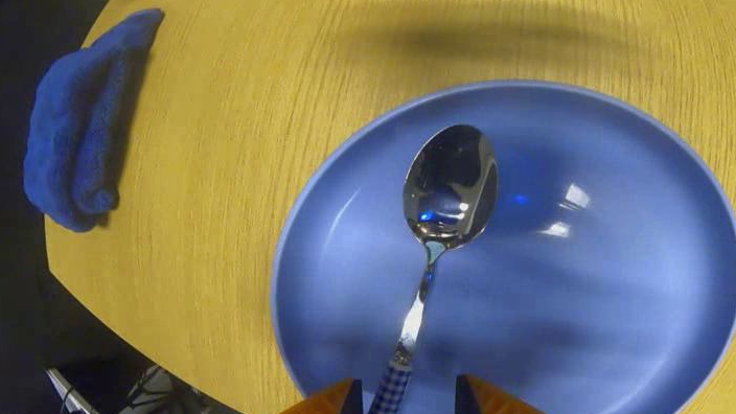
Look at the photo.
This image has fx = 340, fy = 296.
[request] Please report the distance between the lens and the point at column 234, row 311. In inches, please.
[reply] 7.5 in
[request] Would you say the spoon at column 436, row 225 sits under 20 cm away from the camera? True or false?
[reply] true
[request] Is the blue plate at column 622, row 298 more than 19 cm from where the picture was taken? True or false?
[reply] false
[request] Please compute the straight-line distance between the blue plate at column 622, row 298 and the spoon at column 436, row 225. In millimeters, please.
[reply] 94 mm
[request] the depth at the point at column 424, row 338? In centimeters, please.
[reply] 14.2 cm
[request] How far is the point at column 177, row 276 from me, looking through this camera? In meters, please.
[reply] 0.207 m
